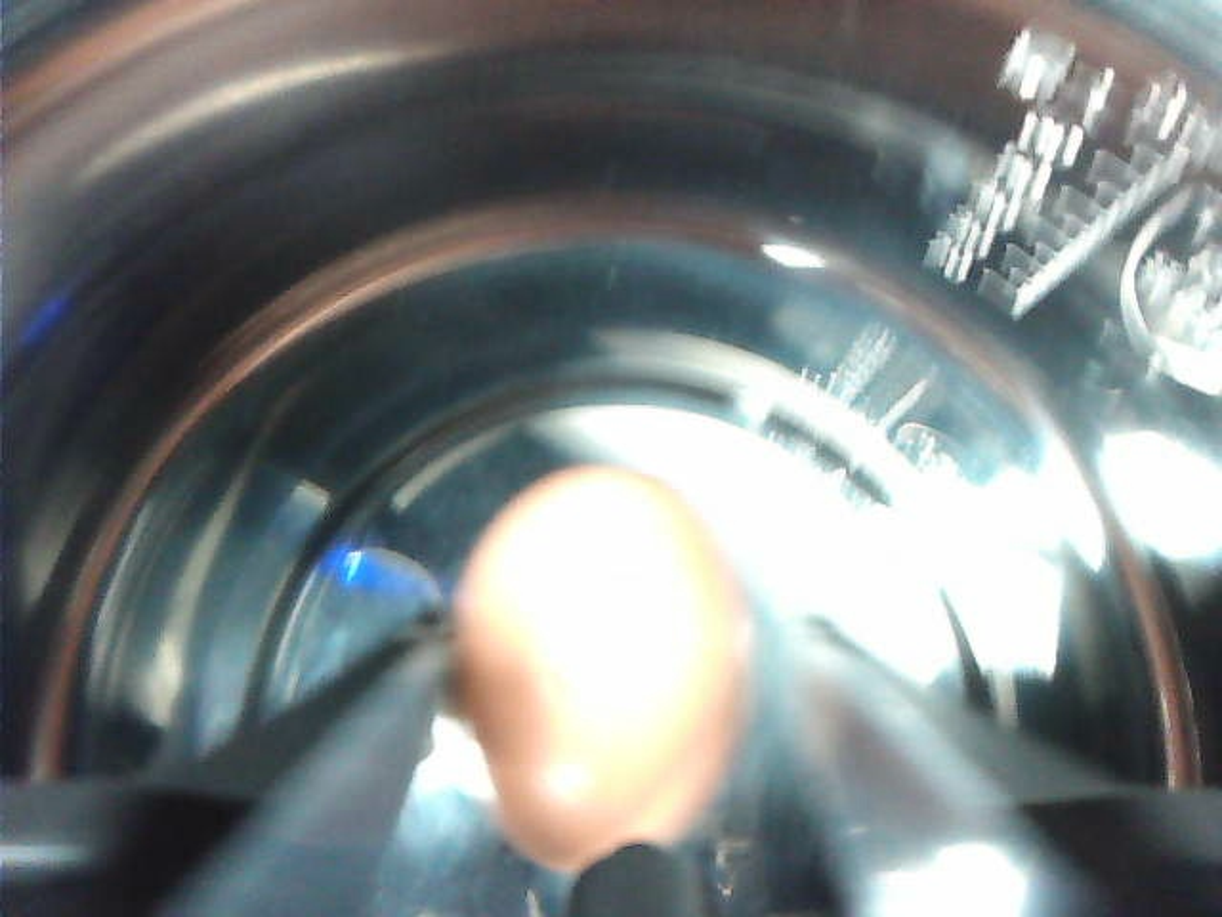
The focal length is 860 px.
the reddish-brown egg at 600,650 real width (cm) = 5
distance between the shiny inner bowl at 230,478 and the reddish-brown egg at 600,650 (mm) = 93
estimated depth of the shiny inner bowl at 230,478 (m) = 0.17
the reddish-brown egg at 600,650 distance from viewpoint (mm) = 122
